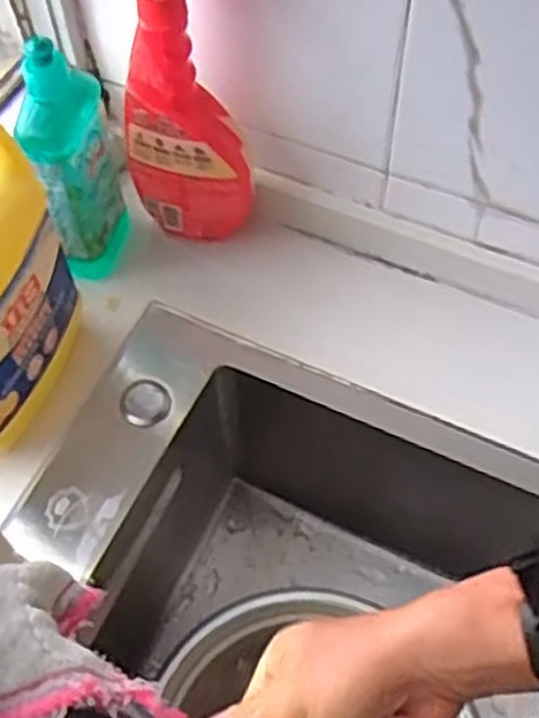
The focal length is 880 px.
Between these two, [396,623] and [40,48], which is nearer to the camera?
[396,623]

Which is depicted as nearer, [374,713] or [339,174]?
[374,713]

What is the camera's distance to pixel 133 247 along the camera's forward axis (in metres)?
0.74

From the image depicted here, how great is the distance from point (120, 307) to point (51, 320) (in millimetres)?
111

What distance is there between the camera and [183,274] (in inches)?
28.90

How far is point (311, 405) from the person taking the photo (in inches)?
26.64

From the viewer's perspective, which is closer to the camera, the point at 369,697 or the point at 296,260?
the point at 369,697

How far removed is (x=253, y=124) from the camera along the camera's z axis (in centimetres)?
67.9

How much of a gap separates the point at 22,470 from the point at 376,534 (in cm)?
33.9

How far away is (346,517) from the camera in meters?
0.83

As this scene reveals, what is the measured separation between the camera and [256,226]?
2.443 ft

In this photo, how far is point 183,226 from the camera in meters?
0.72

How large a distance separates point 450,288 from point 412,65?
0.20 metres

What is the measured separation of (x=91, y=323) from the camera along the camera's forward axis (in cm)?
70.4

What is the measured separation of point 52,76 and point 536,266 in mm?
378

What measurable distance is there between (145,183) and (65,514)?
10.31 inches

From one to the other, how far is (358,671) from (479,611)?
64mm

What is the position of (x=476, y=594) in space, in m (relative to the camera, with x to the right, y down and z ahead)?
(0.096, 0.110, 0.429)

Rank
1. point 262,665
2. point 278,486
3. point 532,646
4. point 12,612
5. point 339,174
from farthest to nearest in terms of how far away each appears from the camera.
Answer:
point 278,486 → point 339,174 → point 262,665 → point 532,646 → point 12,612

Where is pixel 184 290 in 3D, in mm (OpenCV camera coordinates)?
(-72, -58, 731)

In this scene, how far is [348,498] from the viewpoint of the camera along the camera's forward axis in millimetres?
808

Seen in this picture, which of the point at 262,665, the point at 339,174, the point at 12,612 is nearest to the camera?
the point at 12,612

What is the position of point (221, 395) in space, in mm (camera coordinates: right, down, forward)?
(-40, 29, 714)
